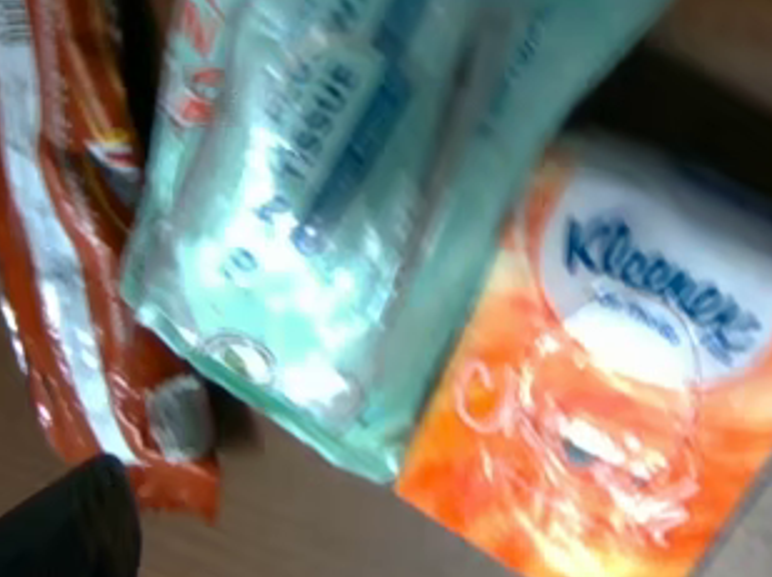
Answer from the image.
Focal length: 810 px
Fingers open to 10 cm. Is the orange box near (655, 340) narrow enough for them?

Yes.

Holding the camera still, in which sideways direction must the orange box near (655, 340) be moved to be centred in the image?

left

